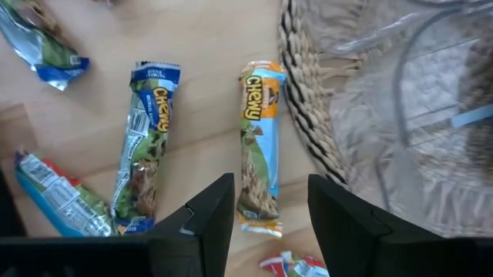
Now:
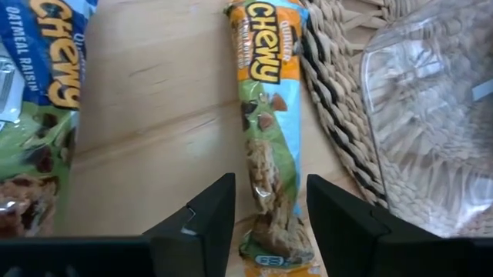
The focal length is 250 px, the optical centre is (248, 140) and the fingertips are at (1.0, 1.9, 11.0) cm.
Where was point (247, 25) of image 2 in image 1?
[245, 89]
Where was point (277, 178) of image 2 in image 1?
[253, 170]
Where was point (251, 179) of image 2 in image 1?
[241, 169]
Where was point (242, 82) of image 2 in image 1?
[241, 119]
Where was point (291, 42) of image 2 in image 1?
[268, 97]
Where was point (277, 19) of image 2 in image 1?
[262, 85]
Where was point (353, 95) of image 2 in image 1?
[325, 123]
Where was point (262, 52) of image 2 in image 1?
[251, 103]
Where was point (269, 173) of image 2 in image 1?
[249, 167]
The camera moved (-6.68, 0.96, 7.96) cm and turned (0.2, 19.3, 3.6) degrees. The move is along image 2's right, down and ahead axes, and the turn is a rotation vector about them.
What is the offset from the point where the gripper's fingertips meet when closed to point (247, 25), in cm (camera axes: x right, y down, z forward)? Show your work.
Same point in image 1: (245, 89)
Lens distortion: small
Corrected for the turn = (245, 89) rotated by (-0.2, -19.3, -3.6) degrees = (154, 90)
Shift in x = 154 - 247 = -93 px
Pixels from centre = 154 - 248 = -94 px
Depth = (focal length * move right - pixels from centre * move ahead) / shift = (250 * (-6.68) - (-94) * 7.96) / (-93) = (-1670 - (-748.24)) / (-93) = -921.76 / (-93) = 9.9 cm
Right of the camera = (x - centre x) * depth / focal length = (247 - 248) * 9.9 / 250 = 0.0 cm
Down from the camera = (y - centre y) * depth / focal length = (25 - 140) * 9.9 / 250 = -4.6 cm
Offset = (right, down, depth) - fingertips = (0.0, -4.6, 9.9) - (1.0, 1.9, 11.0) = (-1.0, -6.5, -1.1) cm
Would the fingertips close on that exact spot? no
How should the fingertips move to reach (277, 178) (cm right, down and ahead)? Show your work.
Same point in image 1: (253, 170)
Lens distortion: small
Corrected for the turn = (253, 170) rotated by (-0.2, -19.3, -3.6) degrees = (168, 175)
Shift in x = 168 - 277 = -109 px
Pixels from centre = 168 - 248 = -80 px
Depth = (focal length * move right - pixels from centre * move ahead) / shift = (250 * (-6.68) - (-80) * 7.96) / (-109) = (-1670 - (-636.8)) / (-109) = -1033.2 / (-109) = 9.5 cm
Right of the camera = (x - centre x) * depth / focal length = (277 - 248) * 9.5 / 250 = 1.1 cm
Down from the camera = (y - centre y) * depth / focal length = (178 - 140) * 9.5 / 250 = 1.4 cm
Offset = (right, down, depth) - fingertips = (1.1, 1.4, 9.5) - (1.0, 1.9, 11.0) = (0.1, -0.5, -1.5) cm
Would the fingertips close on that exact spot? yes
